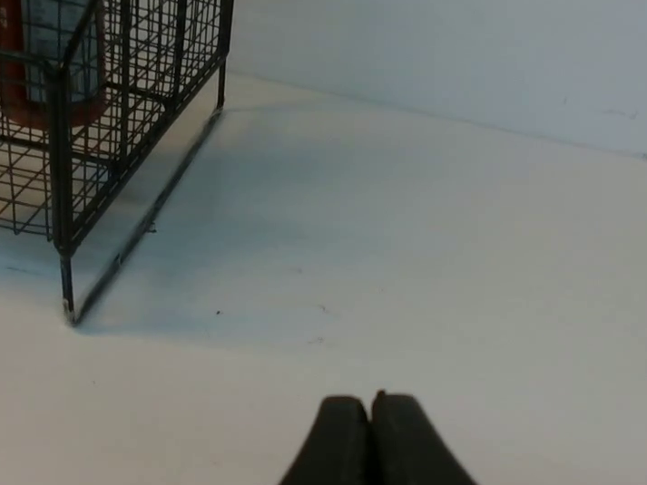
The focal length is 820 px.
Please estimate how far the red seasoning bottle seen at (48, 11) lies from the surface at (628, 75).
0.372 metres
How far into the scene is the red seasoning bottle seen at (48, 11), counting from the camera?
0.369 metres
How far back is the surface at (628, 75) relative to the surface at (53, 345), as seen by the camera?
0.201 metres
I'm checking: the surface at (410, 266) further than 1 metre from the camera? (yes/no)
no
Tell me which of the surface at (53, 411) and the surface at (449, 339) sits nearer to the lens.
the surface at (53, 411)
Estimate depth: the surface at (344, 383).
0.355 metres
